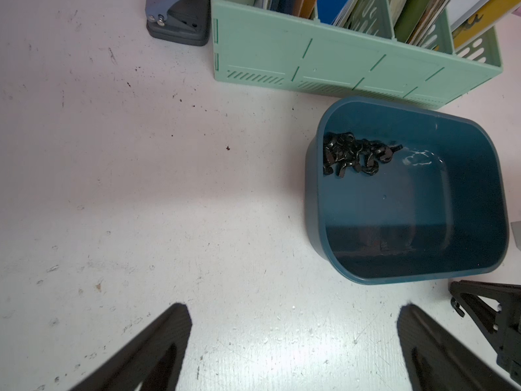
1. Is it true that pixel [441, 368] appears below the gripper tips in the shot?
Yes
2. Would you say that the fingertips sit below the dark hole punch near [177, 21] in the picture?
Yes
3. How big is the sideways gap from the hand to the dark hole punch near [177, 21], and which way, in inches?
Left by 4.5 inches
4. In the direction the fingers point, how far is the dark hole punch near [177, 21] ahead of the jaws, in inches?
8.0 inches
